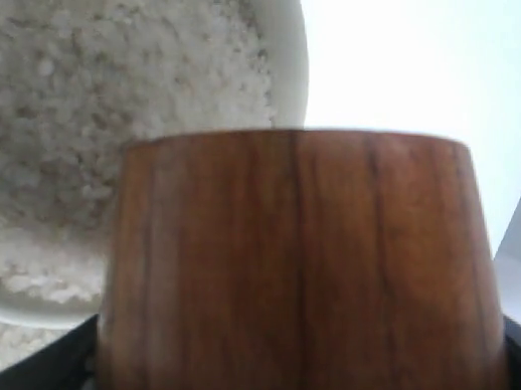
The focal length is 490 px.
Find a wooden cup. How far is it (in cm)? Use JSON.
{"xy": [301, 329], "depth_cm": 6.9}
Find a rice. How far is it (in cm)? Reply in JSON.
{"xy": [77, 79], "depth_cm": 12.6}
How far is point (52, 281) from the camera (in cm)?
13.5
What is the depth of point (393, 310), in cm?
7.3
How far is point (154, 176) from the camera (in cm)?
7.9
